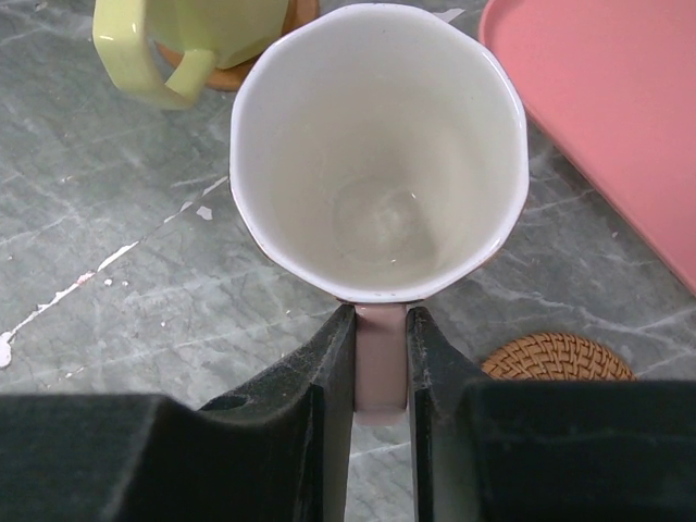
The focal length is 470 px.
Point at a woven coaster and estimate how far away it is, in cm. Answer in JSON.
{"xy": [546, 356], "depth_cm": 23.8}
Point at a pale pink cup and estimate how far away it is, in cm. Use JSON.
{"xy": [380, 165], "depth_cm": 17.7}
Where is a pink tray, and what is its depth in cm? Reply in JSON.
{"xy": [687, 95], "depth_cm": 25.3}
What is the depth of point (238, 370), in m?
0.24
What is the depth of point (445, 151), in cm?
15.7
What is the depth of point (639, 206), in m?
0.25
